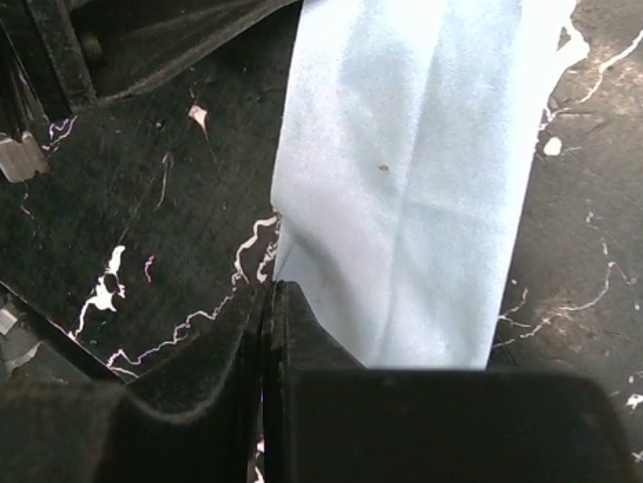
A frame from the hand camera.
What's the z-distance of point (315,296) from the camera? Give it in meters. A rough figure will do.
The camera is 0.17 m from point (315,296).
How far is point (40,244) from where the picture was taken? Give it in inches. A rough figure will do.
Roughly 7 in from the viewpoint.
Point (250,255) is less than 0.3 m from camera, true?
Yes.
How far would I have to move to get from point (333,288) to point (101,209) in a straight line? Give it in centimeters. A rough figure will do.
About 8 cm, straight-line.
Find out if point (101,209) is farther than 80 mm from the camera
Yes.
